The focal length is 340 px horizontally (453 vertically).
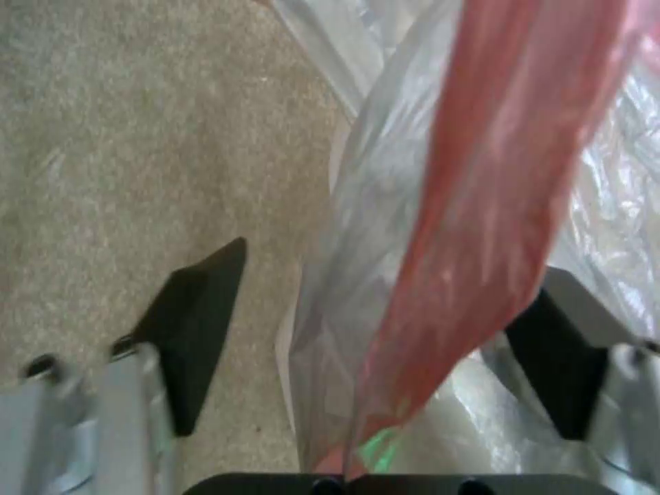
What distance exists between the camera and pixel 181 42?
39.6 centimetres

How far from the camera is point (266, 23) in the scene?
0.445 m

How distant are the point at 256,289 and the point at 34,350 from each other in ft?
0.630

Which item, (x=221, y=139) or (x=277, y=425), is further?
(x=221, y=139)

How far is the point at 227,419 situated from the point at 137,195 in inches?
7.46

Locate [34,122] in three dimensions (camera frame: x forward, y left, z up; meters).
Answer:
(0.322, 0.285, 0.089)

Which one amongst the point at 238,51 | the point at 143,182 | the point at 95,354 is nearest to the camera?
the point at 95,354

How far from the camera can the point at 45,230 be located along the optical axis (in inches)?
12.01

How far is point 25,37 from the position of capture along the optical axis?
0.336 meters

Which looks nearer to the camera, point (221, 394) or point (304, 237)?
point (221, 394)

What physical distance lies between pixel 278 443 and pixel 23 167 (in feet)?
1.009

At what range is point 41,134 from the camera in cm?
32.2

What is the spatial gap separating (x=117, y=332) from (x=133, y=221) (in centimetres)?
8.2

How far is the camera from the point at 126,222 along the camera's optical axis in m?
0.331

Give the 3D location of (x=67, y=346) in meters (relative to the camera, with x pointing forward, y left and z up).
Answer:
(0.291, 0.229, -0.067)

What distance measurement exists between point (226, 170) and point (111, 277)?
0.457 feet

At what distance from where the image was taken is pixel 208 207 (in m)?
0.361

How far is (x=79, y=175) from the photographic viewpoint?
1.068ft

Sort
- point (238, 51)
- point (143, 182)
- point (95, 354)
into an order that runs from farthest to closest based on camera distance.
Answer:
point (238, 51) → point (143, 182) → point (95, 354)

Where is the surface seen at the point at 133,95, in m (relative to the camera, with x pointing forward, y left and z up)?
(0.362, 0.212, 0.121)

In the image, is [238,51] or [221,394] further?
[238,51]

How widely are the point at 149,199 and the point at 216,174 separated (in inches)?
2.75

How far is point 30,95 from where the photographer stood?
327 millimetres
